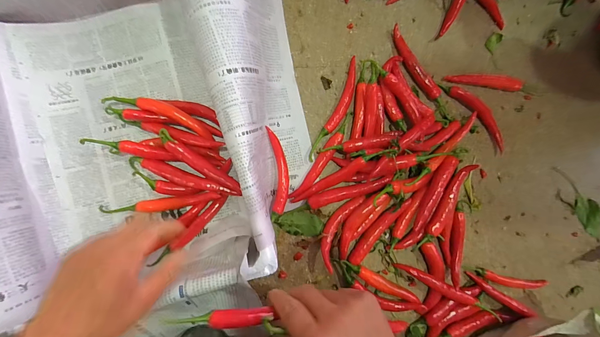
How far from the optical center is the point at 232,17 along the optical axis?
13.96 inches

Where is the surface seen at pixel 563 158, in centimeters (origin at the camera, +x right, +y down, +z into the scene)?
(47.5, -1.8, 50.3)

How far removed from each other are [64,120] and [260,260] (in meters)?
0.351

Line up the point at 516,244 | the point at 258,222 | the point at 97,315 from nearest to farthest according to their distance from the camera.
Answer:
the point at 97,315 → the point at 258,222 → the point at 516,244

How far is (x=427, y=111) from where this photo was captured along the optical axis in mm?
460

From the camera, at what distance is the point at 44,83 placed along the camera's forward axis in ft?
1.300

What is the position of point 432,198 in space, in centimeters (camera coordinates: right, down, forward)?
(21.6, 5.0, 45.4)

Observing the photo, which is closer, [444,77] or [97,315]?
[97,315]

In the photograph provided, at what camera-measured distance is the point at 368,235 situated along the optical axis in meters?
0.454

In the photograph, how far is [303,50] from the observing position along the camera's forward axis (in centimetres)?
47.4

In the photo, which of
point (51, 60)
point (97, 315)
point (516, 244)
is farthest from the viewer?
point (516, 244)

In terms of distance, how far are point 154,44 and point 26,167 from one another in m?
0.243

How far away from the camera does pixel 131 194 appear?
1.366 feet

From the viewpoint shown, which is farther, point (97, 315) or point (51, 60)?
point (51, 60)

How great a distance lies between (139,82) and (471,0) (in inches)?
22.93

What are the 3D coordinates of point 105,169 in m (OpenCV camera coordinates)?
(-0.290, 0.001, 0.415)

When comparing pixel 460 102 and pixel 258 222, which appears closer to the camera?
pixel 258 222

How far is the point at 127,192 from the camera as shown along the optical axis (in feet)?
1.367

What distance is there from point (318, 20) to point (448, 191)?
35.9 cm

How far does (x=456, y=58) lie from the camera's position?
486 millimetres

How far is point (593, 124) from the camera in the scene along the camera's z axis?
0.497 m

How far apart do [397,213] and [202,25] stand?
0.391 m

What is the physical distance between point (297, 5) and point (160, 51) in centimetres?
23.7
